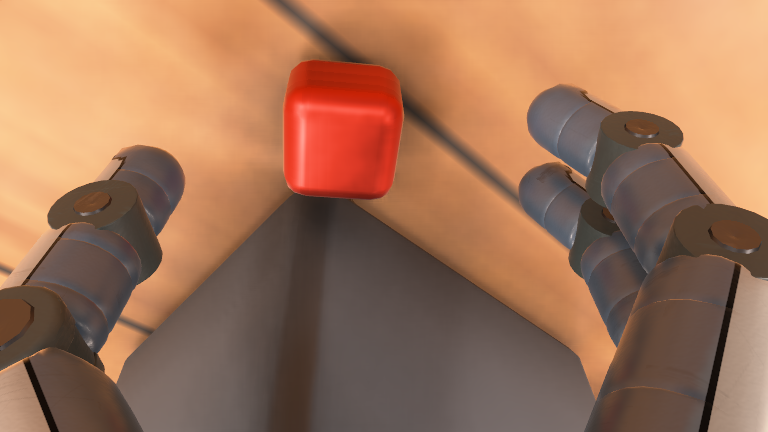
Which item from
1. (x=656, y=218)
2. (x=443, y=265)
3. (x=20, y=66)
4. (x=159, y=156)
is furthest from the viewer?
(x=443, y=265)

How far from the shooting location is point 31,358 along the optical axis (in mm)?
70

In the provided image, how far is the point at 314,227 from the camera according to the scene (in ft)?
0.452

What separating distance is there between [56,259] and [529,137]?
11.8cm

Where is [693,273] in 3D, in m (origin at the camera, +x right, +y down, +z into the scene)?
(0.038, 0.007, 0.066)

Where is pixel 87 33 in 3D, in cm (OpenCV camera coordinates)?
(-7.1, -4.3, 12.7)

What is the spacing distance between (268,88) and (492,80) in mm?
58

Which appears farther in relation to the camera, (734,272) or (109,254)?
(109,254)

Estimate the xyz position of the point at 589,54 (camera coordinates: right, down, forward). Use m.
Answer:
(0.052, -0.041, 0.136)

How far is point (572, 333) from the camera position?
0.210m

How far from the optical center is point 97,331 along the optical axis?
8.4 cm

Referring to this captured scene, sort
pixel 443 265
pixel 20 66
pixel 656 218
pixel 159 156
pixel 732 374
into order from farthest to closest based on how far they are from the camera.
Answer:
1. pixel 443 265
2. pixel 20 66
3. pixel 159 156
4. pixel 656 218
5. pixel 732 374

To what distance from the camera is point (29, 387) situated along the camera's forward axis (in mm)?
66

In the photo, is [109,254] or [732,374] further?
[109,254]

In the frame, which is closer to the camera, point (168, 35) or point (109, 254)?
point (109, 254)

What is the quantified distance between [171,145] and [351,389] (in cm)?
8.5

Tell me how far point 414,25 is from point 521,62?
0.097 feet

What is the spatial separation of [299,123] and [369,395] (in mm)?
61

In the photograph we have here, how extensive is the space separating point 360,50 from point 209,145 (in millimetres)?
50

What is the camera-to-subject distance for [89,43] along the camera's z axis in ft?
0.422

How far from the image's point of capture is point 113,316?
88 millimetres

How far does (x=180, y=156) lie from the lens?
150mm

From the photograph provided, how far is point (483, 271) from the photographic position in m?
0.186
